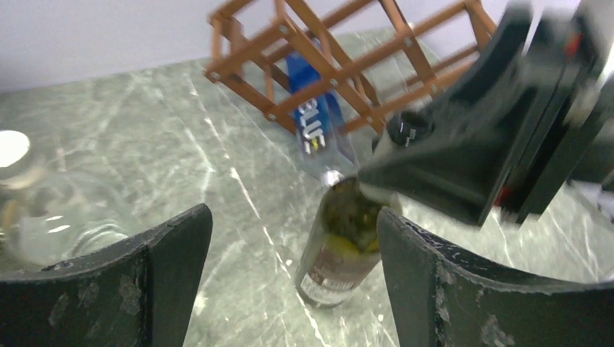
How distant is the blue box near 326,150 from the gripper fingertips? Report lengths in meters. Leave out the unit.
0.283
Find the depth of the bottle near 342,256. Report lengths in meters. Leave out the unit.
0.268
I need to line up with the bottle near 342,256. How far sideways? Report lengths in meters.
right by 0.037
